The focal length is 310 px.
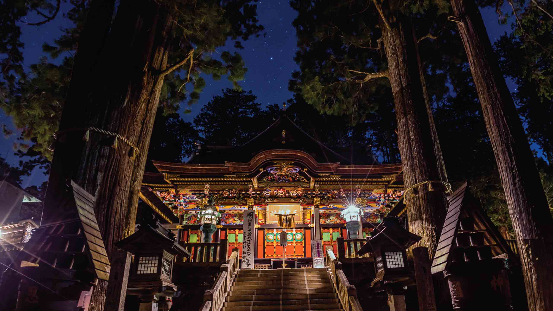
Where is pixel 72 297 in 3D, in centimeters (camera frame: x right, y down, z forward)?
(-214, 149, 329)

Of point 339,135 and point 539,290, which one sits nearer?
point 539,290

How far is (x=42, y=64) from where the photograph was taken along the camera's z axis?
8.41 m

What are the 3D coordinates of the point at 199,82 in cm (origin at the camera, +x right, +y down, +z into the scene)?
(-237, -224, 960)

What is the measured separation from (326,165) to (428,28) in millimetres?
6107

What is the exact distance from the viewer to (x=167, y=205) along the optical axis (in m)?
14.5

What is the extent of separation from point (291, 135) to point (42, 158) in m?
17.2

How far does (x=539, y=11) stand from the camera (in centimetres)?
742

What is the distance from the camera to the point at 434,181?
6.54 meters

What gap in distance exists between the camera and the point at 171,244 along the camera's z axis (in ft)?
17.6

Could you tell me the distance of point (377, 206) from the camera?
14.4 m

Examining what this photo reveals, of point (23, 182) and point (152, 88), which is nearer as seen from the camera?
point (152, 88)

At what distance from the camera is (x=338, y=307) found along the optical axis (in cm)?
764

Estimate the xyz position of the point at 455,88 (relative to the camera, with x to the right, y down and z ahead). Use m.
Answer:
(7.03, -2.65, 12.27)

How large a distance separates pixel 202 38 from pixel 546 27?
8479 mm

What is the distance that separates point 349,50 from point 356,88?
1.82 m

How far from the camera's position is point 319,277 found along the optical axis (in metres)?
9.27

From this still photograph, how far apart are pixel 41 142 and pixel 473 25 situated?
1201 centimetres

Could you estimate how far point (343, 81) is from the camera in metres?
11.4

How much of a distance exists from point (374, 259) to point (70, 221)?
15.9 feet

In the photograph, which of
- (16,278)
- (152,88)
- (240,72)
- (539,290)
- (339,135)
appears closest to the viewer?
(16,278)

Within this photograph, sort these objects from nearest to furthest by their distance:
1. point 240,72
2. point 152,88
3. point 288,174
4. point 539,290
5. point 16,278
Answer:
point 16,278
point 539,290
point 152,88
point 240,72
point 288,174
